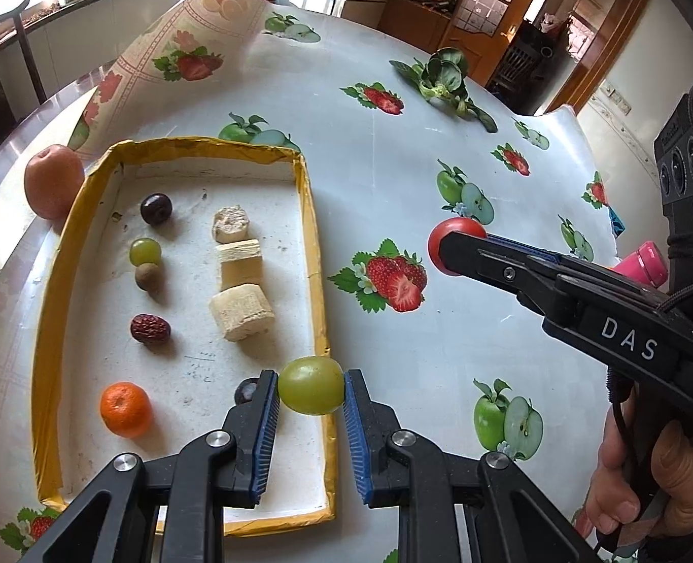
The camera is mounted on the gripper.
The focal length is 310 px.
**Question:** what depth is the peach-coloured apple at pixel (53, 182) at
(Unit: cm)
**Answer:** 17.5 centimeters

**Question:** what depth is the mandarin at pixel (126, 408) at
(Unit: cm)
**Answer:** 13.7 centimeters

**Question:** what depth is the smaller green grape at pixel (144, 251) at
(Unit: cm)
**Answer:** 19.8 centimeters

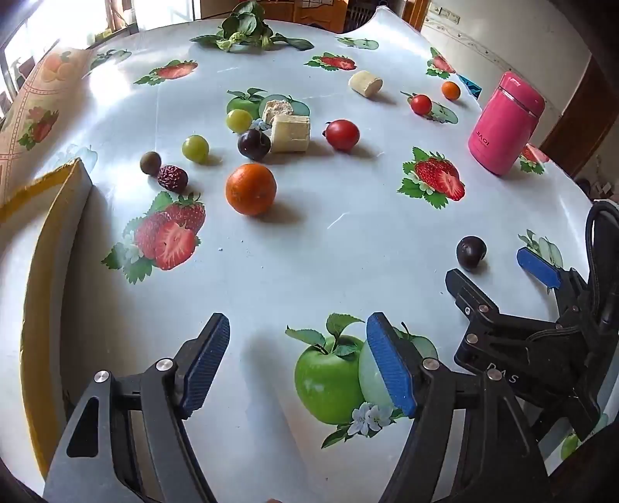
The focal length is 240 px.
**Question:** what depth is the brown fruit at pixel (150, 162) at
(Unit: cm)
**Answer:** 17.1 centimeters

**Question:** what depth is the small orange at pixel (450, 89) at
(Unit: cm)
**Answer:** 27.9 centimeters

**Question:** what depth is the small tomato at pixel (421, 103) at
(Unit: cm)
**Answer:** 24.0 centimeters

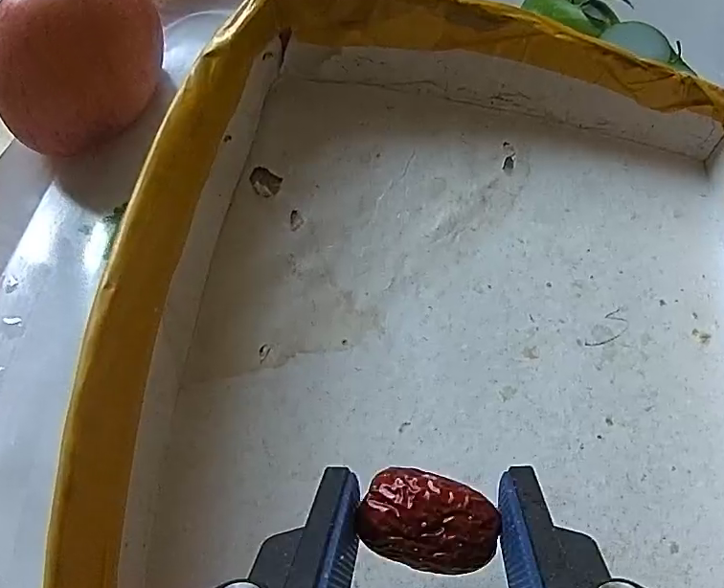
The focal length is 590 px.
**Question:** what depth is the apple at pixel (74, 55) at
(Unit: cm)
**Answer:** 16.6 centimeters

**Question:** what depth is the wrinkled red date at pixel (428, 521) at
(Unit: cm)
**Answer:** 10.6 centimeters

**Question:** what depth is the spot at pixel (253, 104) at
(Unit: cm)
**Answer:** 19.3 centimeters

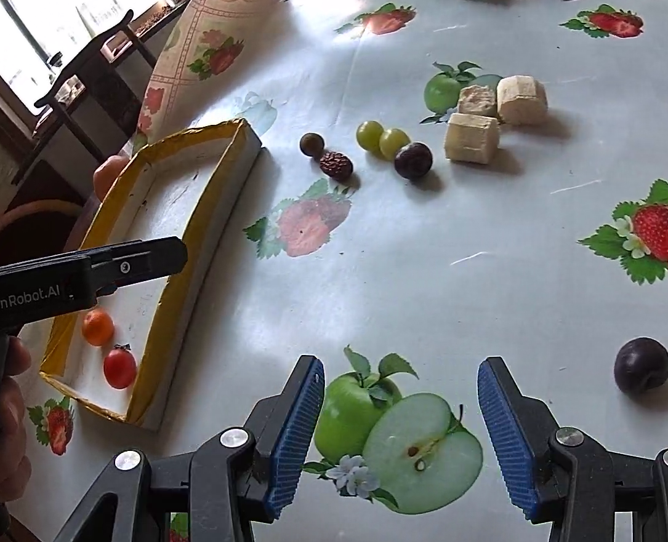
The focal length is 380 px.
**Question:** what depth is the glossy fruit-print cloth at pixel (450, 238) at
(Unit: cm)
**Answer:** 22.3 centimeters

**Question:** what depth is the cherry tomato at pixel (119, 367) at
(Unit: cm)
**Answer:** 26.6 centimeters

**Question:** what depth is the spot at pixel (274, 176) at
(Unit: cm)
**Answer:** 33.7 centimeters

